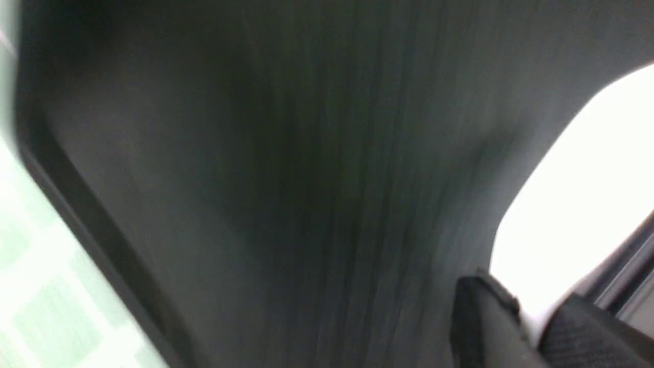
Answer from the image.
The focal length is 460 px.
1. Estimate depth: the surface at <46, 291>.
227 mm.
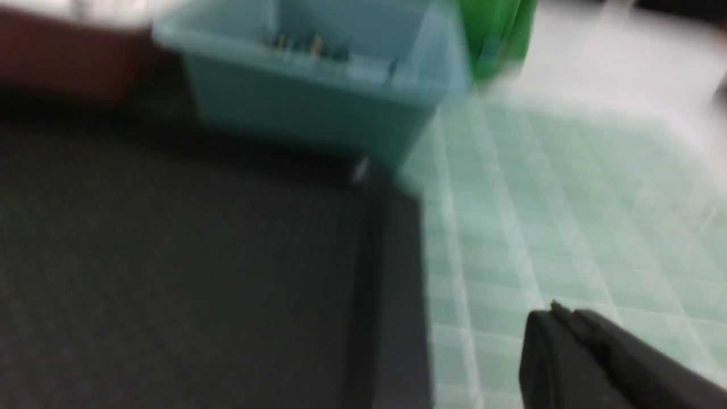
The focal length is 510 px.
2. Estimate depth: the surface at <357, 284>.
324 mm.
